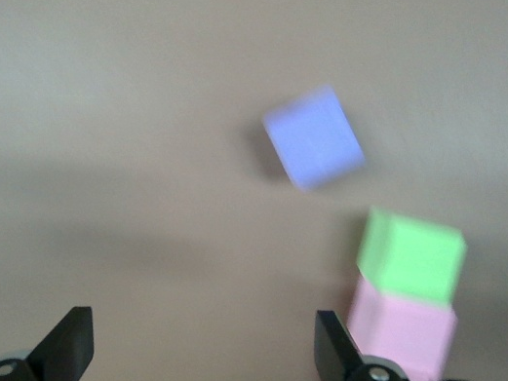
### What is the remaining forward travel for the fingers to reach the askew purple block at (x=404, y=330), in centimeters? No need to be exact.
14 cm

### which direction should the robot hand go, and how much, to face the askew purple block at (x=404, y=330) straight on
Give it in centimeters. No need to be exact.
right 16 cm, down 7 cm

